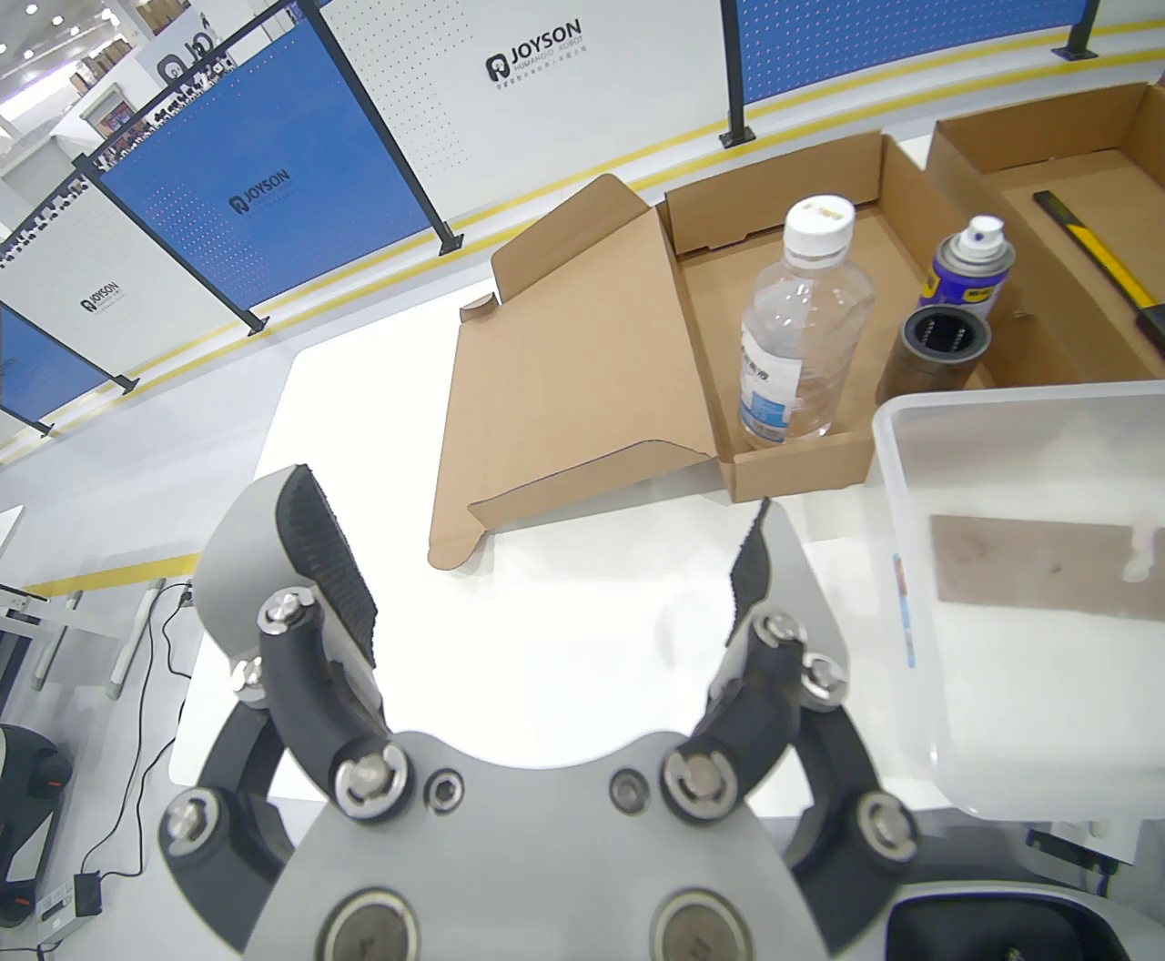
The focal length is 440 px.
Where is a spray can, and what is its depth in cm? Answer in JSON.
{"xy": [972, 261], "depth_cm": 25.0}
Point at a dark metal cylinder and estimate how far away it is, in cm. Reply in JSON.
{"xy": [940, 345], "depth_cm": 27.4}
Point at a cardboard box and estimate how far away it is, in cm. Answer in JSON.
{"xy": [601, 379], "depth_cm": 38.1}
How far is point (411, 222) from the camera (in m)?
2.31
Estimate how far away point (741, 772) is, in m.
0.06
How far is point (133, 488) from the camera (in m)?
2.29
